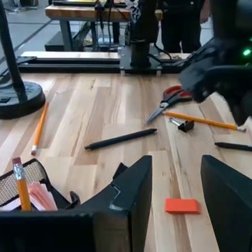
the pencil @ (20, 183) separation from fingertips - 17 cm
